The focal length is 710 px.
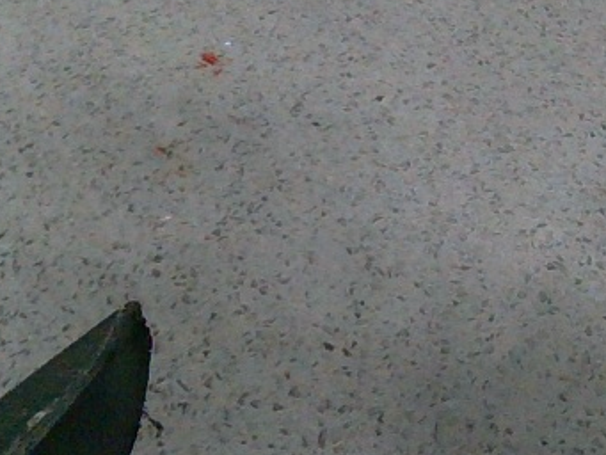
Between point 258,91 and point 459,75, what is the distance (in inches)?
3.04

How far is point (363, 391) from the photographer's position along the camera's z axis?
0.204m

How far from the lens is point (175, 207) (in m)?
0.243

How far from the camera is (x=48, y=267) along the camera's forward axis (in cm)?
23.4

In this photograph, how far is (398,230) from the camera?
23.2 centimetres

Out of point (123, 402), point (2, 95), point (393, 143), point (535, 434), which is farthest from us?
point (2, 95)

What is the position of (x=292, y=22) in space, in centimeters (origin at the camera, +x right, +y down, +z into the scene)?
(-0.4, -8.4, 28.9)

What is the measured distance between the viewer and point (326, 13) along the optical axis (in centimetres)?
29.1

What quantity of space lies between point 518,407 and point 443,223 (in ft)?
0.210

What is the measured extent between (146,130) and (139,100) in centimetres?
1.6

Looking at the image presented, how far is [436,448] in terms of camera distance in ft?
0.636

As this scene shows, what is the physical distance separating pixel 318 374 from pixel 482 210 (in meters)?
0.077

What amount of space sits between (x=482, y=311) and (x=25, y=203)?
15.5 centimetres

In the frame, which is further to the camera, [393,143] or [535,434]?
[393,143]

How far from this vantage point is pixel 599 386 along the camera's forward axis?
7.81 inches

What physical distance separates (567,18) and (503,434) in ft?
0.578

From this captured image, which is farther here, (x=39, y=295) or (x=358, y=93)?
(x=358, y=93)

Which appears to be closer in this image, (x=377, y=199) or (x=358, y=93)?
(x=377, y=199)

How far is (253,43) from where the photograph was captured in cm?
28.4

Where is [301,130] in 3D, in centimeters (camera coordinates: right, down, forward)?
(0.0, -3.5, 25.7)

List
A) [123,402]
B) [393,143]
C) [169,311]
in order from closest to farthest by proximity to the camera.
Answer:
[123,402] → [169,311] → [393,143]

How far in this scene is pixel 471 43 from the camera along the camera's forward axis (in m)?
0.276

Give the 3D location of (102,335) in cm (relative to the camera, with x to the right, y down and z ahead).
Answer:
(-2.6, 1.4, 9.5)
